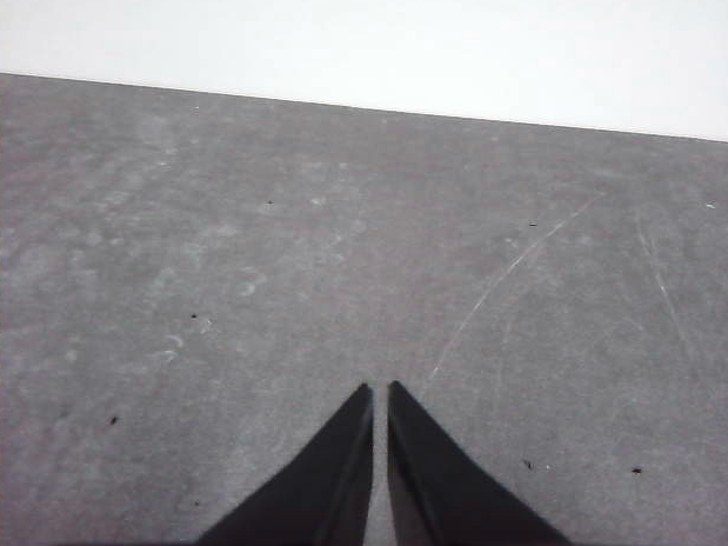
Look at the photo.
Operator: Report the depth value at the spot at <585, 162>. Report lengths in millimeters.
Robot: Around 600 mm.
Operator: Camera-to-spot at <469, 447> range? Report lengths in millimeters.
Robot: Around 259 mm.
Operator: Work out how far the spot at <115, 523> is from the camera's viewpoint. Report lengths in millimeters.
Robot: Around 214 mm.
